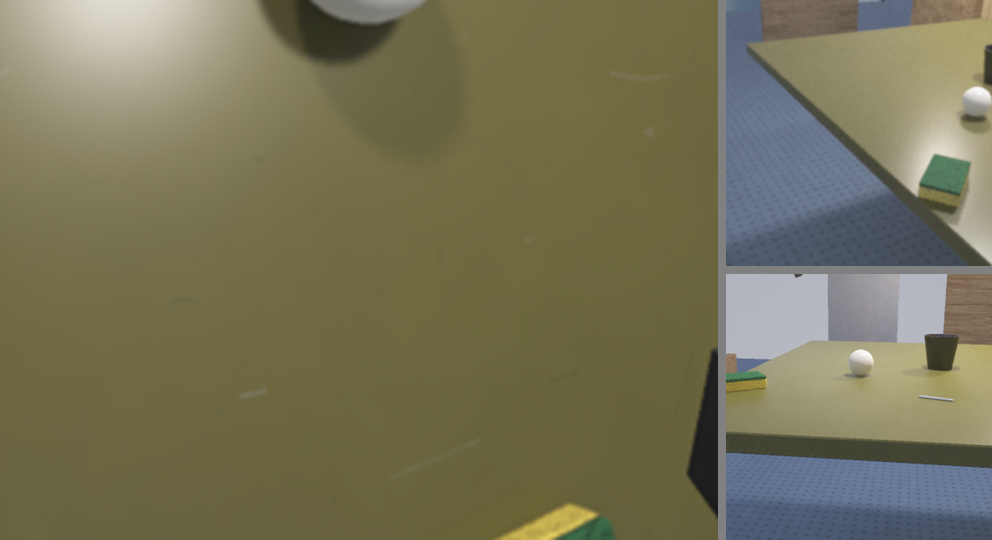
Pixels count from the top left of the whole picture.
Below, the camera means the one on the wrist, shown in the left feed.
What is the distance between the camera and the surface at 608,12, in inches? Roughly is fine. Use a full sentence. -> The distance from the camera to the surface at 608,12 is 17 in.
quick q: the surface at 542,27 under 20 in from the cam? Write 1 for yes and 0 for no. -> 1
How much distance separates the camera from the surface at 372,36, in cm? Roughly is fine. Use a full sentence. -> Relative to the camera, the surface at 372,36 sits at a depth of 38 cm.
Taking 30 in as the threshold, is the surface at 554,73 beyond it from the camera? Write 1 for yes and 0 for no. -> 0
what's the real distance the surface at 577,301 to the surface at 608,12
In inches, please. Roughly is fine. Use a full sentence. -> Taking depth into account, the surface at 577,301 and the surface at 608,12 are 5 in apart.
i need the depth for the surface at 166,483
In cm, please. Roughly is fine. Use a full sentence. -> The camera sees the surface at 166,483 at a depth of 35 cm.
